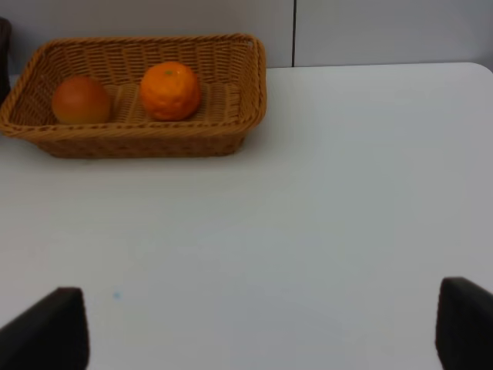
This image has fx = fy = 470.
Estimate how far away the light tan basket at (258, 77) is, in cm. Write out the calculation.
Actual size ≈ 28.9 cm
Edge pixels: (5, 101), (265, 93)
Apparent size = sqrt((265 - 5)^2 + (101 - 93)^2) = 260 px
Depth = focal length * actual size / apparent size = 470 * 28.9 / 260 = 52.2 cm
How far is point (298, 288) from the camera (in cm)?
42.5
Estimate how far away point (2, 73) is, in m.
0.56
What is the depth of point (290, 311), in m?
0.41
